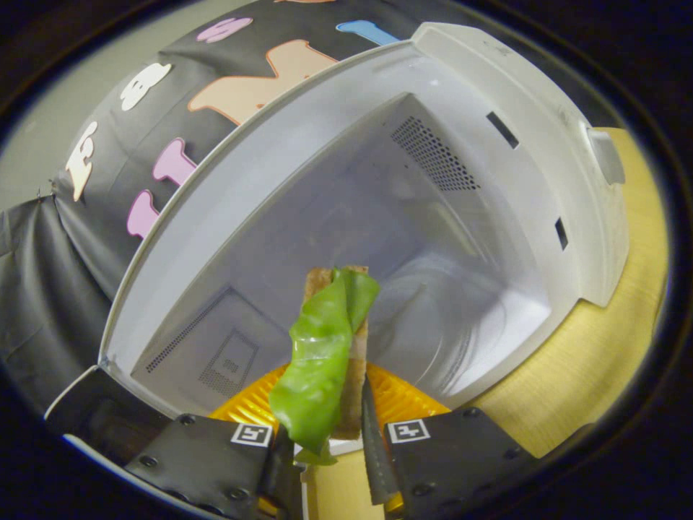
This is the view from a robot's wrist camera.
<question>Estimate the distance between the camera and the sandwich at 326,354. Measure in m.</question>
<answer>0.10 m</answer>
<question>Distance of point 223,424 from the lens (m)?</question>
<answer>0.05 m</answer>
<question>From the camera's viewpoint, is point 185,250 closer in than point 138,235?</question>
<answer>Yes</answer>
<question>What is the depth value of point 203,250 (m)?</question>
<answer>0.08 m</answer>
